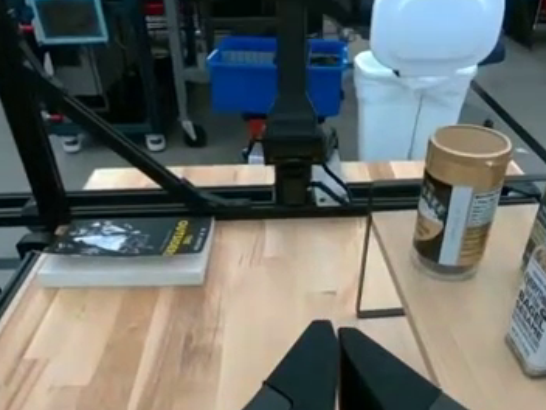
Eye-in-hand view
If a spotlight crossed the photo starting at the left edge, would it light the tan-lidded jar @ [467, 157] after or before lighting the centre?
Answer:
after
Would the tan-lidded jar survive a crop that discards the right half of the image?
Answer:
no
